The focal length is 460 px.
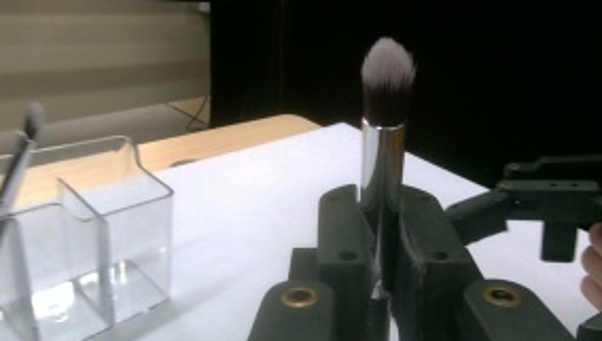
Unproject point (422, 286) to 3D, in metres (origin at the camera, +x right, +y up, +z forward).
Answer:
(0.020, -0.019, 0.074)

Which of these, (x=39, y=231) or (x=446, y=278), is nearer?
(x=446, y=278)

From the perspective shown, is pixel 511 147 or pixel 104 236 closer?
pixel 104 236

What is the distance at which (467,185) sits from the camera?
0.556 meters

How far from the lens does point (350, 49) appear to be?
1.345 meters

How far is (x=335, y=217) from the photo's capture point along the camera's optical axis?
0.091 meters

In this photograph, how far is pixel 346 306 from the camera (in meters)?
0.077

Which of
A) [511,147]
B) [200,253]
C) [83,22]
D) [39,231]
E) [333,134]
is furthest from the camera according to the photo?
[83,22]

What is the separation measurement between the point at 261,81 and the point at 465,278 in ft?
5.029

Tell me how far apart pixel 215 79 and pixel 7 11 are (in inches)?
22.12

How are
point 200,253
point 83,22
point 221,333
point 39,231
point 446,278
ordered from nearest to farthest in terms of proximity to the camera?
point 446,278 → point 39,231 → point 221,333 → point 200,253 → point 83,22

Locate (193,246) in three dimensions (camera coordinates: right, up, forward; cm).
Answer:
(-8.5, -6.2, 37.4)

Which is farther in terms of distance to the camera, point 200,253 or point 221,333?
point 200,253

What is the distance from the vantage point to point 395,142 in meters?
0.086

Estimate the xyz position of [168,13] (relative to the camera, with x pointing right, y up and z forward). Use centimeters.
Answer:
(-46.1, 54.9, 167.6)

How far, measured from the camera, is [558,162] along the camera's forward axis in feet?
0.786

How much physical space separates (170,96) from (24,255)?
167.6 cm

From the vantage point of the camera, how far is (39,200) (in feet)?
0.914

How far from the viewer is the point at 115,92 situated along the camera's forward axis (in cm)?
164.3

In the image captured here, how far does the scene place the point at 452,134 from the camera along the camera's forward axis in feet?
3.865

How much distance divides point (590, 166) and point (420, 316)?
208 millimetres

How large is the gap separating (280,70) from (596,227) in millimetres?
1412

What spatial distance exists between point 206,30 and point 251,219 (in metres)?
1.561
